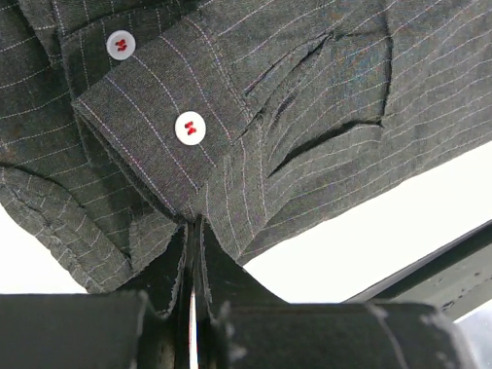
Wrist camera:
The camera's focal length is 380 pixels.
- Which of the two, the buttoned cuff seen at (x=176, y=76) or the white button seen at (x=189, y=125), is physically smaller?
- The white button.
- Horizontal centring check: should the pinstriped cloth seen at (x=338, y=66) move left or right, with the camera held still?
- Left.
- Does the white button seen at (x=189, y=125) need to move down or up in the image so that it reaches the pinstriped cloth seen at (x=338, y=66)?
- Up.
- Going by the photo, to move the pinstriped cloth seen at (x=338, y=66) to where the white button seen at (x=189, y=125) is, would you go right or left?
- Left.
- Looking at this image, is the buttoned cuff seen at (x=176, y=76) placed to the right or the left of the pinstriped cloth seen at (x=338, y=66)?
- Left.
